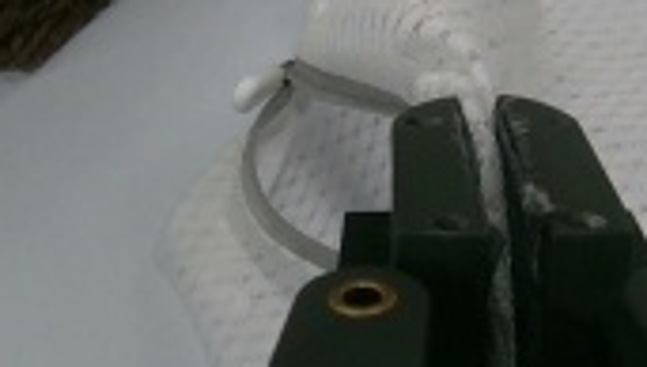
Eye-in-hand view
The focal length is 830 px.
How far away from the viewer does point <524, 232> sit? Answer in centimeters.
approximately 8.3 cm
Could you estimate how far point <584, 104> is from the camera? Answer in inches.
approximately 8.6 in
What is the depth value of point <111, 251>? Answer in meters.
approximately 0.268 m
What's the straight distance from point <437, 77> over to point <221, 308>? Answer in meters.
approximately 0.119 m
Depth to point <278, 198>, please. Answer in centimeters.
approximately 23.4 cm
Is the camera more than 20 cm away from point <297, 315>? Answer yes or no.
no
